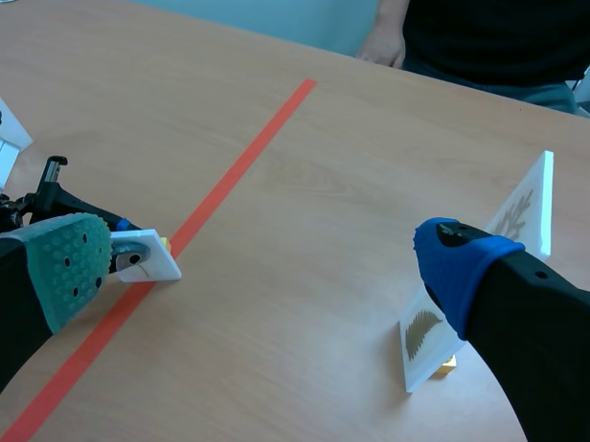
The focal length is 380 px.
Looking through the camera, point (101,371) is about 31.5 cm away.
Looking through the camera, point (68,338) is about 33.1 cm away.
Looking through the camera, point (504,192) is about 45.2 cm away.
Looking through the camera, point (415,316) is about 30.6 cm away.
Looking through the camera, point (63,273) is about 9.3 cm away.
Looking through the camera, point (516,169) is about 47.6 cm away.
